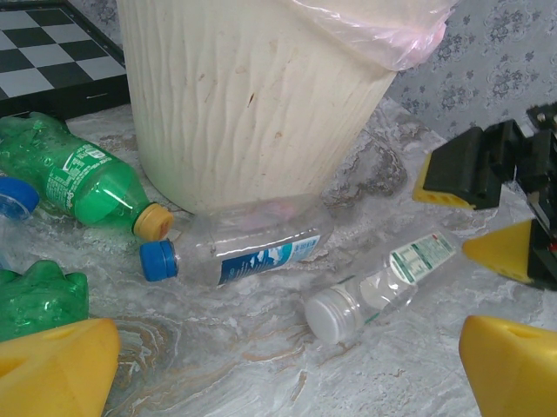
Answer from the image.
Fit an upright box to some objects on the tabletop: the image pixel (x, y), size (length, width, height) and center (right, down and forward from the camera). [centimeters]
- clear plastic bottle: [222, 247], [15.8, 5.5, 5.3], [-3.3, 3.5, 29.6] cm

